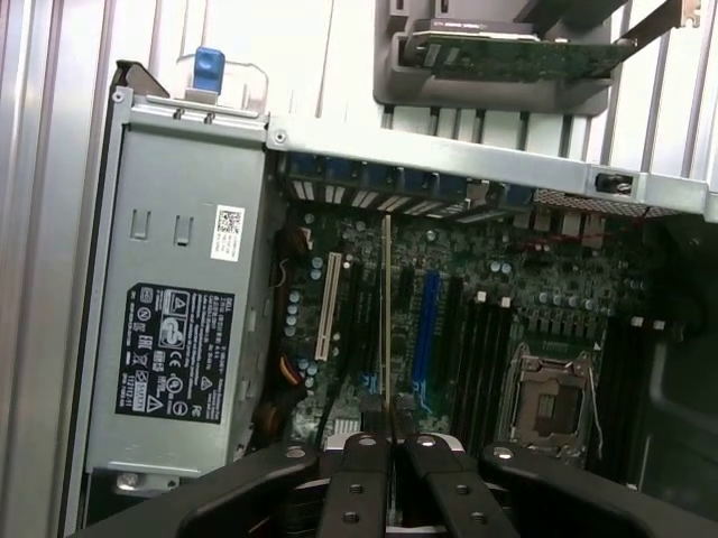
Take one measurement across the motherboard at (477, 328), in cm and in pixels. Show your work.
True size ~ 27.3 cm
Endpoints: (284, 312), (602, 339)
Apparent size = sqrt((602 - 284)**2 + (339 - 312)**2) = 319 px
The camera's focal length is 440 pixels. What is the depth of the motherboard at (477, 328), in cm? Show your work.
Distance from the camera = focal length * true size / apparent size = 440 * 27.3 / 319 = 37.7 cm
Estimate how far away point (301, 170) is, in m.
0.24
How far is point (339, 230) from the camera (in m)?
0.36
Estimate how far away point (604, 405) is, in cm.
37.9
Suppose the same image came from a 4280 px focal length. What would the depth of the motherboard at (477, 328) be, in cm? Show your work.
Distance from the camera = focal length * true size / apparent size = 4280 * 27.3 / 319 = 366.3 cm
